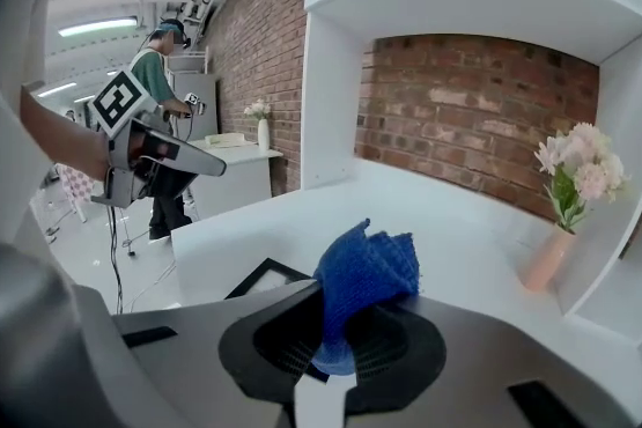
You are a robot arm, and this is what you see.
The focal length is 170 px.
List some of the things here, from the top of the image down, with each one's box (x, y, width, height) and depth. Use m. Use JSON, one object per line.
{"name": "white cabinet", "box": [169, 72, 50, 69], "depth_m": 1.492}
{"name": "white flower bouquet", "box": [244, 99, 27, 21], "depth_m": 0.987}
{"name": "white vase", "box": [258, 118, 13, 34], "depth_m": 1.114}
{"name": "black picture frame", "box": [226, 258, 86, 42], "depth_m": 0.236}

